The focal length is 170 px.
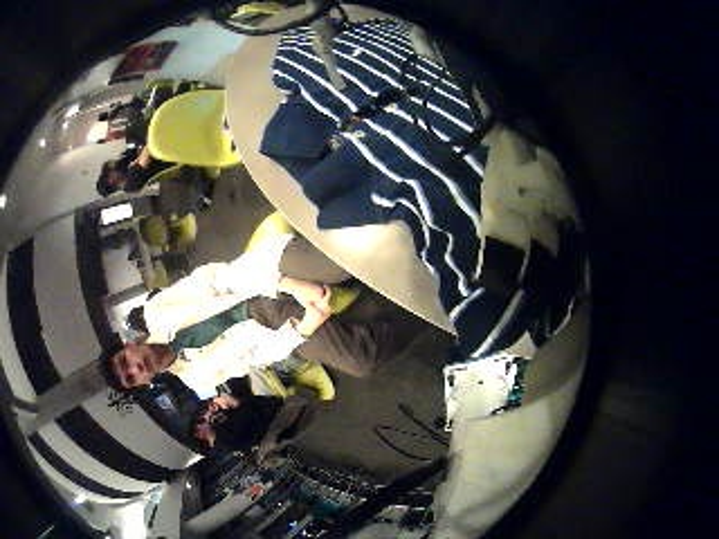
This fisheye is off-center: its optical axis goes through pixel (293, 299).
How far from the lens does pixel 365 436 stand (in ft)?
4.396

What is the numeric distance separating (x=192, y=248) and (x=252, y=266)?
2726mm

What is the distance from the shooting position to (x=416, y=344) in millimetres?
836

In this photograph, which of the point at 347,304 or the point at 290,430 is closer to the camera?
the point at 347,304

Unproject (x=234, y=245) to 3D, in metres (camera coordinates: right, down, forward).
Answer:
(-0.640, -0.590, 1.764)

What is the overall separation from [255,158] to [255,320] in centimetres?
54.2

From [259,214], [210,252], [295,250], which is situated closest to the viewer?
[295,250]

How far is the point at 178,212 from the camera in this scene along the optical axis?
8.304ft

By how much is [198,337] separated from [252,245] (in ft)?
1.535

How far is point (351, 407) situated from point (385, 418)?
0.325 m

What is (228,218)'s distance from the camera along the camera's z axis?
1670mm

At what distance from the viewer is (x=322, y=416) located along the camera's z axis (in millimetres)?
1664

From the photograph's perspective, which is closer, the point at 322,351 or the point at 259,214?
the point at 322,351

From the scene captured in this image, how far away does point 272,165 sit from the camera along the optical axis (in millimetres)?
211

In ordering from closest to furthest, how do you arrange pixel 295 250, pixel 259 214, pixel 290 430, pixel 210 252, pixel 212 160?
pixel 295 250 → pixel 212 160 → pixel 290 430 → pixel 259 214 → pixel 210 252

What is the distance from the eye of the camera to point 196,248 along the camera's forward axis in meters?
2.475

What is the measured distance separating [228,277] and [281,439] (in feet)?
3.591

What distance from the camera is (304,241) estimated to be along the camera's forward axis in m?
0.527

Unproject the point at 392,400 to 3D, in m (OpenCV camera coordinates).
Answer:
(0.758, 0.780, 1.041)

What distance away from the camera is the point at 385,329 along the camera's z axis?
1.775 feet

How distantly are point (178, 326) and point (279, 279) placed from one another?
15.75 inches

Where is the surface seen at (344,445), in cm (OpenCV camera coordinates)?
(64.9, 182.7, 160.5)

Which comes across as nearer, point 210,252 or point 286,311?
point 286,311
